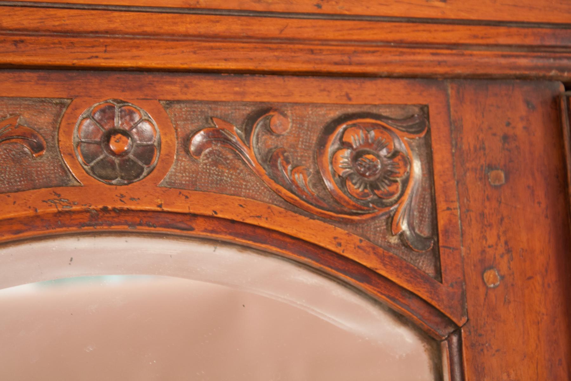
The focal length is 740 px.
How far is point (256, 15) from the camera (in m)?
0.502
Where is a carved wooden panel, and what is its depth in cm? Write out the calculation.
Pixel: (318, 165)
Edge pixels: (174, 126), (433, 195)
Apparent size = sqrt((433 - 174)**2 + (195 - 126)**2) = 268 px
Physical size ~ 18.4 cm
Depth = focal length * physical size / apparent size = 740 * 18.4 / 268 = 50.8 cm
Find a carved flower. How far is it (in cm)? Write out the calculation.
Pixel: (116, 142)
Edge pixels: (82, 114), (152, 169)
Apparent size = sqrt((152 - 82)**2 + (169 - 114)**2) = 89 px
Physical size ~ 5.9 cm
Depth = focal length * physical size / apparent size = 740 * 5.9 / 89 = 49.1 cm
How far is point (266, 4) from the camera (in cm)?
50.3
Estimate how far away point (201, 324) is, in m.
0.497
